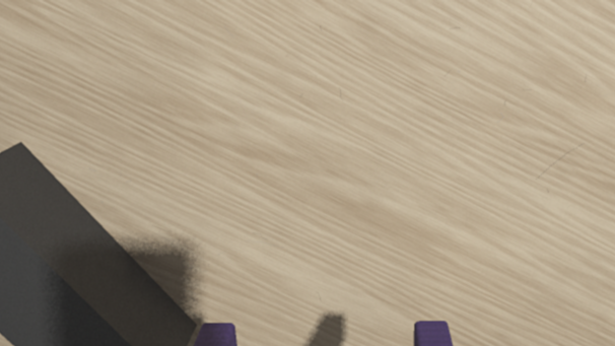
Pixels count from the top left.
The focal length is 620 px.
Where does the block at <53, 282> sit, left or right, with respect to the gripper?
left
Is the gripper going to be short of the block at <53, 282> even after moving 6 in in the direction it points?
No
